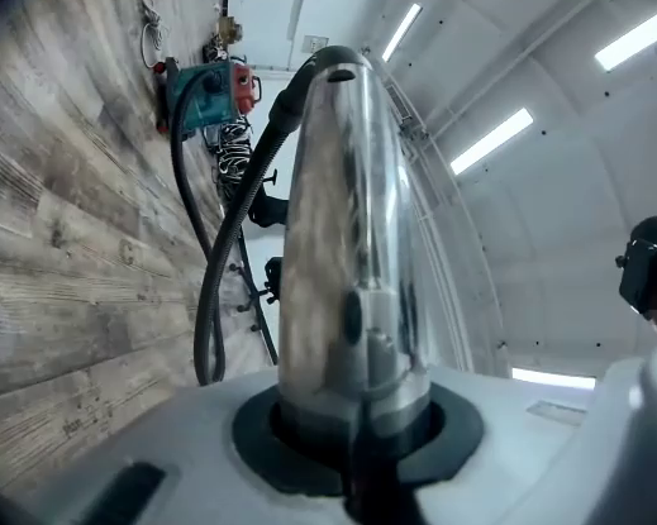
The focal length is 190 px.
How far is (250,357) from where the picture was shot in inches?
54.31

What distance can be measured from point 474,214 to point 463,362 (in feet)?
8.30

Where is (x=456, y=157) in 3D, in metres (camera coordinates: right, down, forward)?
(2.170, -1.845, 2.659)

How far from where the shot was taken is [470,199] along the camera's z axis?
274.5 centimetres

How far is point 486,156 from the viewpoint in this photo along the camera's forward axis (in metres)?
2.24

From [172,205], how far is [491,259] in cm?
389.7

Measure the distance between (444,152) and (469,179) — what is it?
2.185 ft

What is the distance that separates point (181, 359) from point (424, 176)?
3725mm

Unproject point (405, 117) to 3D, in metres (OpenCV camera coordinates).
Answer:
(1.414, -2.811, 2.982)

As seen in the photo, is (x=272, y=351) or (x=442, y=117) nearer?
(x=272, y=351)

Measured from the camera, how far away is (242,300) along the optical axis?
1591 millimetres

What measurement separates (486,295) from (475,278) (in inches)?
19.38

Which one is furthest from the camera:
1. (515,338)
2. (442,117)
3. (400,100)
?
(400,100)

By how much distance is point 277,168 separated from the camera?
2636mm

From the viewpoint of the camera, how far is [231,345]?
101.5cm

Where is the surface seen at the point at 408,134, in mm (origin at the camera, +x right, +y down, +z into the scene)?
(1442, -2413, 3021)

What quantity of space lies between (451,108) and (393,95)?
1374 mm

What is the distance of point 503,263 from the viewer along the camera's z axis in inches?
95.15

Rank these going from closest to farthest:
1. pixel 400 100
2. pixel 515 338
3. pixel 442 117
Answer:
pixel 515 338, pixel 442 117, pixel 400 100

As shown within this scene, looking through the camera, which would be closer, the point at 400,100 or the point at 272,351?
the point at 272,351

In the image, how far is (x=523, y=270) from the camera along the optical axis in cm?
208.9

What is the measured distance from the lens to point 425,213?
2.80m

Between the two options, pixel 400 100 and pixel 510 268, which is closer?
pixel 510 268
